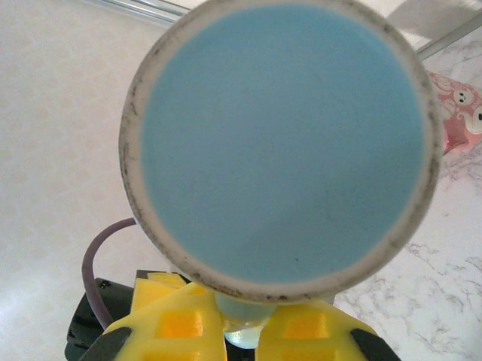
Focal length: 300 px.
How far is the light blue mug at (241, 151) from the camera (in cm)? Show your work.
Actual span: about 5.8 cm
Opposite edges: (120, 151), (440, 151)
Apparent span = 440 - 120 = 320 px
Depth = focal length * actual span / apparent span = 300 * 5.8 / 320 = 5.4 cm
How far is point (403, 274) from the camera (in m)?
0.45
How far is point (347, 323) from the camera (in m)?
0.07
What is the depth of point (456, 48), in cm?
45.9
